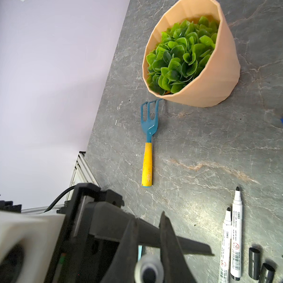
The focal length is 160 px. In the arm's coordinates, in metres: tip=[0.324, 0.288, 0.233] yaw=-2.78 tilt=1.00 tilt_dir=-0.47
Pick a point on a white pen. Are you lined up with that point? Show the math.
White pen: at (149, 270)
Spot straight below the gripper: (249, 191)
Gap right in the picture ≈ 0.024 m (measured parallel to the ground, though from here the point appears left of the landing spot)
Gap up in the picture ≈ -0.005 m
Picture right, in the arm's axes = (cos(yaw), sin(yaw)) = (cos(-2.78), sin(-2.78)) = (-0.935, -0.354)
Picture up, in the arm's axes = (-sin(yaw), cos(yaw)) = (0.354, -0.935)
Move = gap right × picture right + gap up × picture up = 0.024 × (-0.935, -0.354) + (-0.005) × (0.354, -0.935) = (-0.024, -0.004) m
New position = tip + move = (0.324, 0.288) + (-0.024, -0.004) = (0.300, 0.284) m
Distance to move = √((-0.024)² + (-0.004)²) = 0.024 m
Lined up (within 0.02 m)? 0.024 ≥ 0.02, so no
